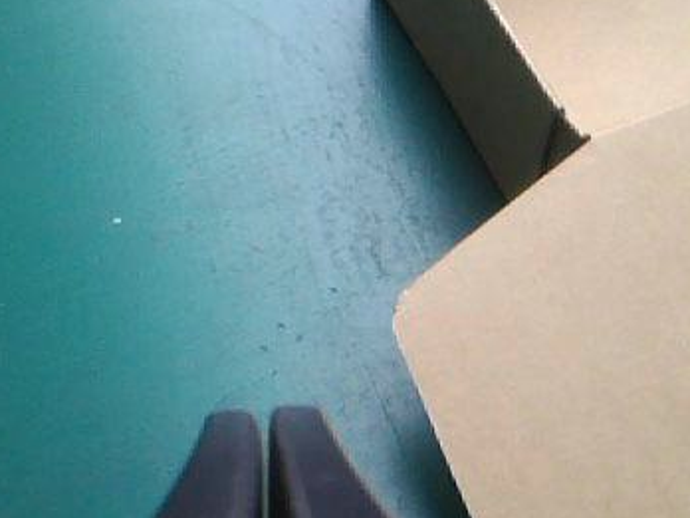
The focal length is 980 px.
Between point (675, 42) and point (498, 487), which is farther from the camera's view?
point (675, 42)

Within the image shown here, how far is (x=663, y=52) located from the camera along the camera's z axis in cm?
51.2

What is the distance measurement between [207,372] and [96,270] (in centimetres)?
7.7

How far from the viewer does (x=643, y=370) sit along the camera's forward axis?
1.146ft

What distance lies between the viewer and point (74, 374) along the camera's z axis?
43.9cm

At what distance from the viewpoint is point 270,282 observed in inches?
18.12

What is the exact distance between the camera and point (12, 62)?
1.728 feet

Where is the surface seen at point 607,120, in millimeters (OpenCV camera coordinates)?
(128, -69, 495)

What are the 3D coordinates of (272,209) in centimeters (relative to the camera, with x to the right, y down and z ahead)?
(-3.6, -2.4, 48.0)

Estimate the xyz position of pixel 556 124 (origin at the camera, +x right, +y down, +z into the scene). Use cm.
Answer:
(8.1, -5.2, 38.6)

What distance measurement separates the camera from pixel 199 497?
0.09 metres

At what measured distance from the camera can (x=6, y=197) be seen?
0.48 metres

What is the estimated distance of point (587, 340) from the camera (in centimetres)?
35.4

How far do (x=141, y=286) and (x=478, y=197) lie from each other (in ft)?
0.55

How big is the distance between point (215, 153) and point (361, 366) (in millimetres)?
137

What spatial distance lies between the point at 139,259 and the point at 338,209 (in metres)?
0.10

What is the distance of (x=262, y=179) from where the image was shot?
488 millimetres

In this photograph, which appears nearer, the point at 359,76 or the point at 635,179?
the point at 635,179

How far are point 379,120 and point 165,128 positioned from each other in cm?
11.1

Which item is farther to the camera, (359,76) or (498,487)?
(359,76)

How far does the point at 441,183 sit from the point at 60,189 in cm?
19.1
